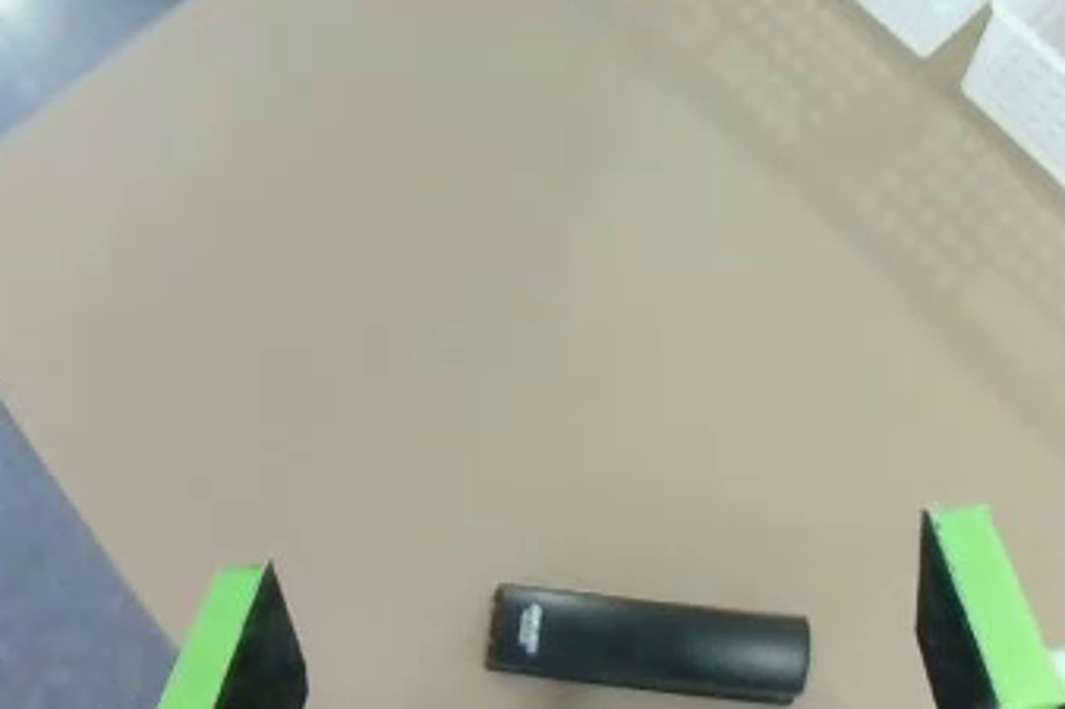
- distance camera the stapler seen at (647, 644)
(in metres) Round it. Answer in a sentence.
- From where the picture was taken, the stapler seen at (647, 644) is about 0.38 metres away.
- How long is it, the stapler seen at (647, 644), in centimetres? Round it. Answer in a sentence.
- Measured end to end, the stapler seen at (647, 644) is approximately 12 centimetres.
